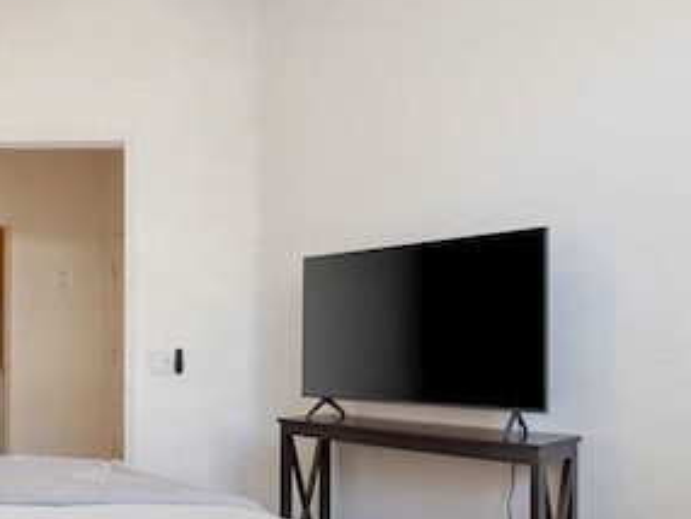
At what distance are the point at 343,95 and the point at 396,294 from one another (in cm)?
97

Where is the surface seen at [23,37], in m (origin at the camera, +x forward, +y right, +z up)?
(3.24, -1.46, 1.00)

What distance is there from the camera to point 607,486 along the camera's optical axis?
227cm

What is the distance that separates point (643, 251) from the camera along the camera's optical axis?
89.5 inches

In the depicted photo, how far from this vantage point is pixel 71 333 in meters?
5.22

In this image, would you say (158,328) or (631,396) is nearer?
(631,396)

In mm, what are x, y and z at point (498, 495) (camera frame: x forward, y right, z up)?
(2496, 500, -802)

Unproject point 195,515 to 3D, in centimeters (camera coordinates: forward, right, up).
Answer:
(134, -29, -49)

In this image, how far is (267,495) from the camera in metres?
3.19

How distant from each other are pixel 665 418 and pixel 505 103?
112 centimetres

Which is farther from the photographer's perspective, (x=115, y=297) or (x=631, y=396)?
(x=115, y=297)

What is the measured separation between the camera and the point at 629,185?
2327 millimetres

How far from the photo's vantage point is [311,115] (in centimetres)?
320

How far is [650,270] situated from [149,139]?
6.90 ft

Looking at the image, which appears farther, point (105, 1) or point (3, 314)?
point (3, 314)

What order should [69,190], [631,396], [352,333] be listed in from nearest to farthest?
[631,396] < [352,333] < [69,190]

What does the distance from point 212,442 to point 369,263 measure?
118cm

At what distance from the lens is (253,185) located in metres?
3.36

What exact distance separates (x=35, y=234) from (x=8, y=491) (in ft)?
13.1

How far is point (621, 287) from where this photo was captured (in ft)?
7.55

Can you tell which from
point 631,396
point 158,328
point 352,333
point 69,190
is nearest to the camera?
point 631,396

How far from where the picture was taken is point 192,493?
1.48m

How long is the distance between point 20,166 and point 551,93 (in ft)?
12.4
